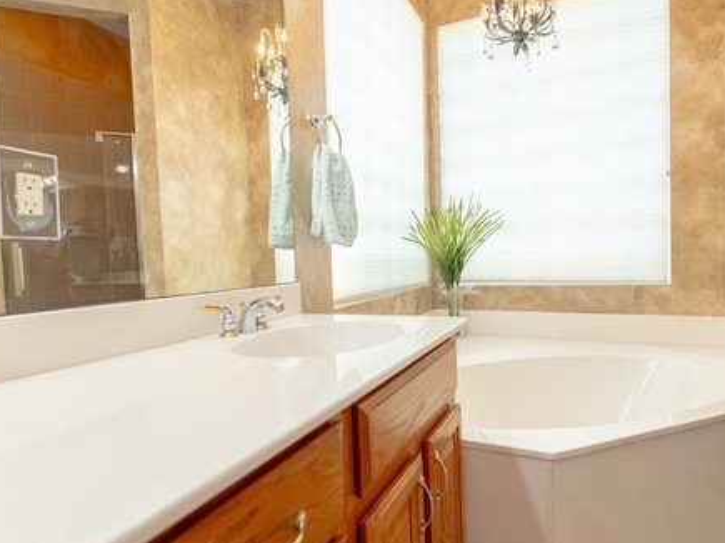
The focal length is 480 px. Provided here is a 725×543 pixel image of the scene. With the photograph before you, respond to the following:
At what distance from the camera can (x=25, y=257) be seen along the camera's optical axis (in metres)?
0.86

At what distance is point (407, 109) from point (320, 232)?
4.20 feet

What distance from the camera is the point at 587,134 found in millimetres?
2507

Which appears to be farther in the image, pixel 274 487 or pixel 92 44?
pixel 92 44

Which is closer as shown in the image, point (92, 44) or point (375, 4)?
point (92, 44)

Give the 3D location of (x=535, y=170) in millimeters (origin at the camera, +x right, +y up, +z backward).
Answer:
(971, 563, -2629)

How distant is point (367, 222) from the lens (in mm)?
2178

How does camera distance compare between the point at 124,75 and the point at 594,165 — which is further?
the point at 594,165

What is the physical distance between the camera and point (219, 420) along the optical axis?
0.56 metres

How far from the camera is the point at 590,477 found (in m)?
1.32

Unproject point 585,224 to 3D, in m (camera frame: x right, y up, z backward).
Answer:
(1.21, 0.26, -2.54)

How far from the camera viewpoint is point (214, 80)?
1299 millimetres

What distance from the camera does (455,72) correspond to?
2810 millimetres

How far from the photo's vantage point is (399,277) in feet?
8.16

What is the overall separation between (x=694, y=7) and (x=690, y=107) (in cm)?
47

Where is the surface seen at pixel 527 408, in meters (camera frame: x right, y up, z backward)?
(0.77, -0.64, -2.18)

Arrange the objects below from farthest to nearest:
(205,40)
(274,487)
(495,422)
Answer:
(495,422) > (205,40) > (274,487)

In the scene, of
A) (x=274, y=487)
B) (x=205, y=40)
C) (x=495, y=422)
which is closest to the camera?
(x=274, y=487)

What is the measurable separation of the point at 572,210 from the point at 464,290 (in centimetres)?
73

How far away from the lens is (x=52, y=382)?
79 centimetres

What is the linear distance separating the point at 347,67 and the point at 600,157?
1.43 meters

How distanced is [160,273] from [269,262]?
430 mm

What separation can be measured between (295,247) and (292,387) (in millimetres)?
983
